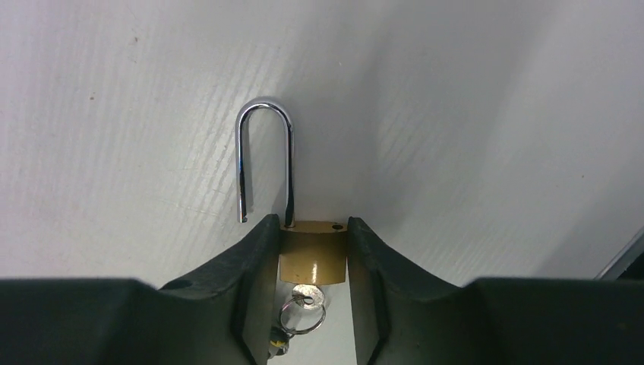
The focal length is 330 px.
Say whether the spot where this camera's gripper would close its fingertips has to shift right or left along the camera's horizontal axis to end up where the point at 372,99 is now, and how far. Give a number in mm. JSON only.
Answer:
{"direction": "right", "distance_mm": 24}

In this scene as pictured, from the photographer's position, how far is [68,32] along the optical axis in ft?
0.41

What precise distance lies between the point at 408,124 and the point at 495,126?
0.119ft

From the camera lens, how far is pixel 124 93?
0.437 ft

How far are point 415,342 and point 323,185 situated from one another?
9.5 cm

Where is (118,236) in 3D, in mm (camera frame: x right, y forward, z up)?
(-96, 156, -26)

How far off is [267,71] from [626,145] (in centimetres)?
15.3

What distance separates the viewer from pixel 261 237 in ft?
0.37

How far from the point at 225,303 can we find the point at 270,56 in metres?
0.10

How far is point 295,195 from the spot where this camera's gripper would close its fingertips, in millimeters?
15

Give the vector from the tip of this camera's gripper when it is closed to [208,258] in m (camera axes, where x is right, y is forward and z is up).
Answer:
(-0.051, 0.010, -0.019)

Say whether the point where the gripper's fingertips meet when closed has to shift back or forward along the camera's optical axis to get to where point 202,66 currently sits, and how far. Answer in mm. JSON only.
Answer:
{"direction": "back", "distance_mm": 20}

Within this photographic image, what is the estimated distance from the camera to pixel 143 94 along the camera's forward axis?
133mm

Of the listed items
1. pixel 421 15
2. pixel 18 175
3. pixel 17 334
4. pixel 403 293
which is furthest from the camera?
pixel 18 175

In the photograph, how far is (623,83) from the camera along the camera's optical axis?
12.9cm

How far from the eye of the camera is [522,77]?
129mm

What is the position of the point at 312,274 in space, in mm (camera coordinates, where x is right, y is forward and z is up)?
(-3, 144, -40)

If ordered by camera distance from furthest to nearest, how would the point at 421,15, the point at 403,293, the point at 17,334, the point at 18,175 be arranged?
the point at 18,175 → the point at 421,15 → the point at 403,293 → the point at 17,334

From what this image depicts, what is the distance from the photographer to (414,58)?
0.417 feet

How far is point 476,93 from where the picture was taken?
13.1 cm

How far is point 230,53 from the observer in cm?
12.7

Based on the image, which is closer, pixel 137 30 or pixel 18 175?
pixel 137 30

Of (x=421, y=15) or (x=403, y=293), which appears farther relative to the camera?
(x=421, y=15)

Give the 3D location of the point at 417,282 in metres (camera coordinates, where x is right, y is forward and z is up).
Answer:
(0.022, 0.075, -0.023)

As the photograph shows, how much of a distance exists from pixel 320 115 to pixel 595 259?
0.490 ft

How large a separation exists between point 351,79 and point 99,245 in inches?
5.59

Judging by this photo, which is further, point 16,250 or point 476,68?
point 16,250
